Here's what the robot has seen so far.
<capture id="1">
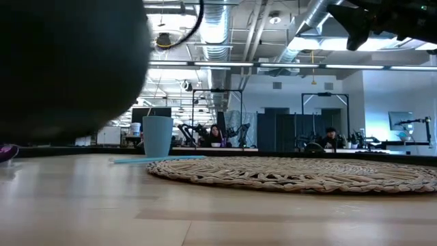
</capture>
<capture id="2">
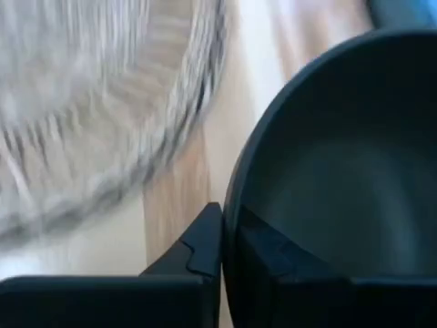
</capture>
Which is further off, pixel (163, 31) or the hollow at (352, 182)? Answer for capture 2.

pixel (163, 31)

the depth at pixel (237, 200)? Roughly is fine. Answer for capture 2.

approximately 0.09 m

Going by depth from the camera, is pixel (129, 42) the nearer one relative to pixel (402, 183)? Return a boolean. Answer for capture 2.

false

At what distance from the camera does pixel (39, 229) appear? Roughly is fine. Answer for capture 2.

approximately 0.16 m

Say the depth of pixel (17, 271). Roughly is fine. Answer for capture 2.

approximately 0.16 m

